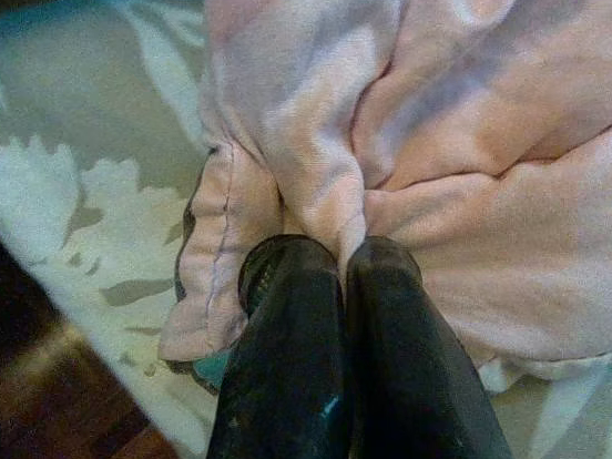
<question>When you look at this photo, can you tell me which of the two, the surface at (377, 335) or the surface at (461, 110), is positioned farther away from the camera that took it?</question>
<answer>the surface at (461, 110)</answer>
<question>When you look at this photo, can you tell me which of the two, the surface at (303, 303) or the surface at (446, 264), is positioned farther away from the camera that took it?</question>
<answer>the surface at (446, 264)</answer>
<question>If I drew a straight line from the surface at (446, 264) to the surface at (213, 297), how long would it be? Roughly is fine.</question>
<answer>6 cm</answer>
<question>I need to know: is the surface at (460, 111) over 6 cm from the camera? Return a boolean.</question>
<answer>true</answer>
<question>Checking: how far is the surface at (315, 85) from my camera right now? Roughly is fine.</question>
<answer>9 cm</answer>
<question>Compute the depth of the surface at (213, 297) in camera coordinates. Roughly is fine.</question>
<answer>11 cm</answer>
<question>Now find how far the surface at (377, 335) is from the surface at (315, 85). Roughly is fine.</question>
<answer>5 cm</answer>
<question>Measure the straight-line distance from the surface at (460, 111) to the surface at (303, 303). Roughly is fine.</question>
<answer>6 cm</answer>
